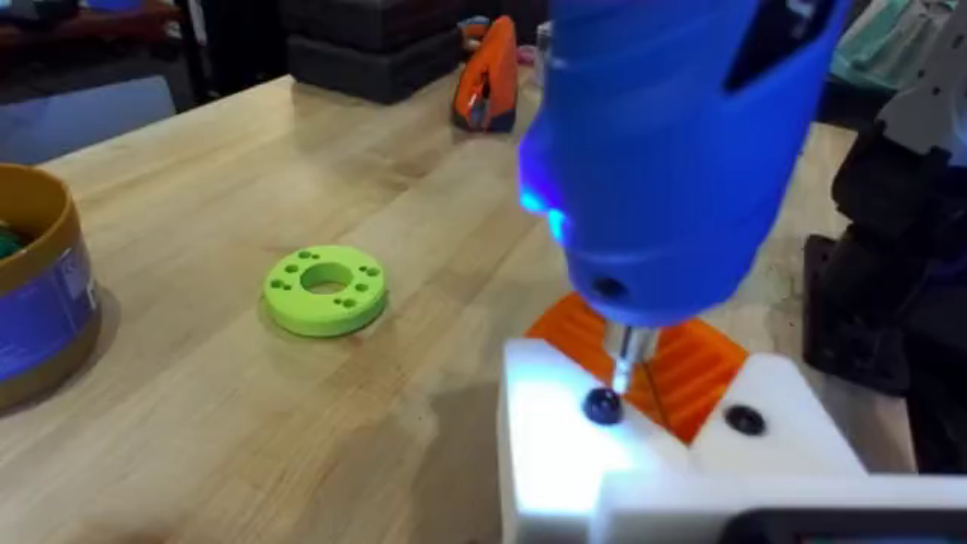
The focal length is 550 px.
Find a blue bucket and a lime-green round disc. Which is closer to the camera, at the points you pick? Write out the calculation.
Blue bucket: at (37, 302), depth ≈ 29.6 cm
Lime-green round disc: at (327, 287), depth ≈ 42.9 cm
Depths: 29.6 < 42.9
Answer: blue bucket
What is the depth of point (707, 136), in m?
0.104
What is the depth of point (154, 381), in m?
0.346
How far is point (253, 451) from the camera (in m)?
0.315
